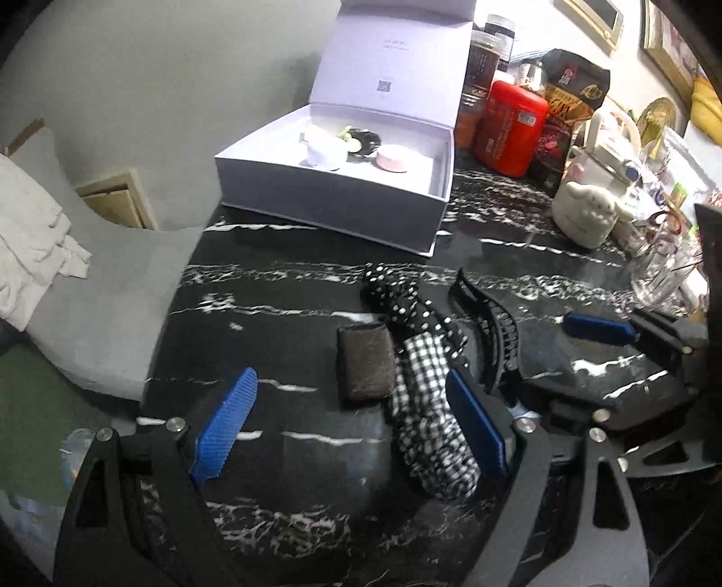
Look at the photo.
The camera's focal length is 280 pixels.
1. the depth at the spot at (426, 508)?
11.7 cm.
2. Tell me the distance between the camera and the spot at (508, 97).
29.4 cm.
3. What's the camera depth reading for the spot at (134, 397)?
40.9 cm.
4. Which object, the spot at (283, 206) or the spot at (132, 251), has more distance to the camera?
The spot at (132, 251).
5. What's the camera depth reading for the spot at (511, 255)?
25.6 cm.
